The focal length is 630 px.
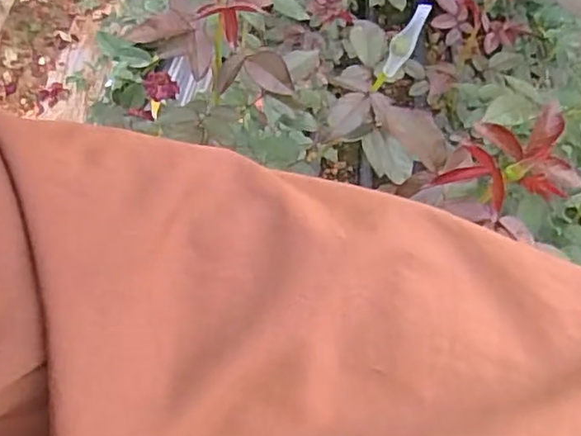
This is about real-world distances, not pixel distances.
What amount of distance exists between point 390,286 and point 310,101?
28.0cm

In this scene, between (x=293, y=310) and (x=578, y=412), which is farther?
(x=578, y=412)

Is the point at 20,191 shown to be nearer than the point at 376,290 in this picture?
Yes

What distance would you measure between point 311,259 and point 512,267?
77 millimetres

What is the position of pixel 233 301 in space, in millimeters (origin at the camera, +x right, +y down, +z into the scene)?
(-18, 25, 196)

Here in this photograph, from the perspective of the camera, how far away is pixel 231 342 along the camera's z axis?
19.1 cm

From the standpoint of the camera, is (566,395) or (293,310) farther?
(566,395)

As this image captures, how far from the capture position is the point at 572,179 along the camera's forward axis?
0.32 m

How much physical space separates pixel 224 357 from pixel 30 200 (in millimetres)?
72

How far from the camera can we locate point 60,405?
0.17 metres

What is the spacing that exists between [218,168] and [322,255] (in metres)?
0.04

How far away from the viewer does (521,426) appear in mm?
213

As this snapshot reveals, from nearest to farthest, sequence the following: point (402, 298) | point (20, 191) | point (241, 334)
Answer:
point (20, 191) → point (241, 334) → point (402, 298)

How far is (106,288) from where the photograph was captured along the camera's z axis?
17.2 cm

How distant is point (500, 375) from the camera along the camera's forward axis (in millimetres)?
222

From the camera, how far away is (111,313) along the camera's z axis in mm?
174

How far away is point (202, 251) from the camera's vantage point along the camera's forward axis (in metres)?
0.20

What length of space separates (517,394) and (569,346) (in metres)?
0.02

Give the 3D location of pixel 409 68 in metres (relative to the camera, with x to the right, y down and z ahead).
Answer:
(0.169, -0.213, 0.885)

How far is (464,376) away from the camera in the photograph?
0.723ft

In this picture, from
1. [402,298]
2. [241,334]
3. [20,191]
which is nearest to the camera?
[20,191]

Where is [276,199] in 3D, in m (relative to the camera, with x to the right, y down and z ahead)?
(-0.005, -0.007, 0.210)
